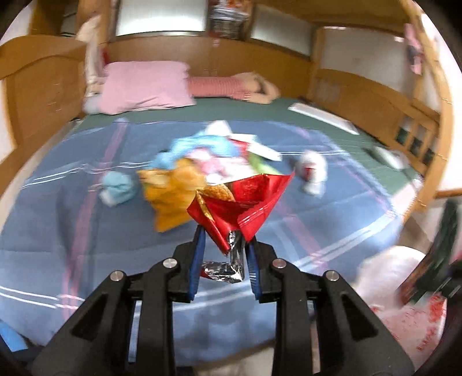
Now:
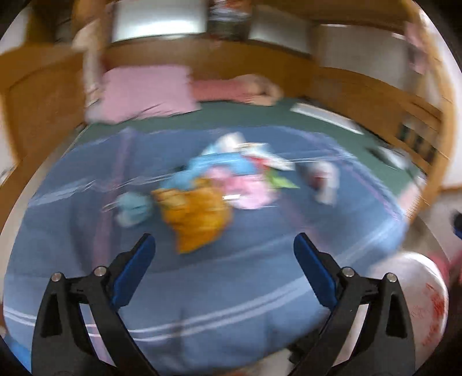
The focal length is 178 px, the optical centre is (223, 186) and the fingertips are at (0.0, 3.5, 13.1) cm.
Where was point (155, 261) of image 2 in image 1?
[133, 240]
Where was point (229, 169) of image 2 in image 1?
[212, 150]
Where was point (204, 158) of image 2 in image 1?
[188, 140]
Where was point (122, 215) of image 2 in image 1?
[107, 193]
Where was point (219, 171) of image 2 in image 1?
[201, 152]
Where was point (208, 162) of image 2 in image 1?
[192, 144]
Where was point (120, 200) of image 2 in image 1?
[106, 177]
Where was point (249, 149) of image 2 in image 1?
[236, 136]
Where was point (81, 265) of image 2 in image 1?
[63, 242]
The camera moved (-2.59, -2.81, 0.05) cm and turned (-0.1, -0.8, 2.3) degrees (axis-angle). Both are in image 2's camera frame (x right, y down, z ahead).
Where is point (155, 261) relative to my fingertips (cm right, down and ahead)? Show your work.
Match in image 1: (133, 240)
Lens distortion: too large to triangulate
Depth by eye ≈ 22.4 cm
Right of the camera ≈ -9.8 cm
Down from the camera ≈ 10.8 cm
From the fingertips = (right, down, depth) − fingertips = (-9.8, 10.8, 22.4) − (0.0, 3.5, 13.1) = (-9.8, 7.3, 9.3) cm
Would the fingertips close on that exact spot? no
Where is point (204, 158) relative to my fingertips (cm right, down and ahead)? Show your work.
Match in image 1: (188, 140)
Lens distortion: too large to triangulate
Depth by eye ≈ 27.0 cm
Right of the camera ≈ -3.1 cm
Down from the camera ≈ -4.2 cm
From the fingertips = (right, down, depth) − fingertips = (-3.1, -4.2, 27.0) − (0.0, 3.5, 13.1) = (-3.1, -7.7, 13.9) cm
Would the fingertips close on that exact spot? no
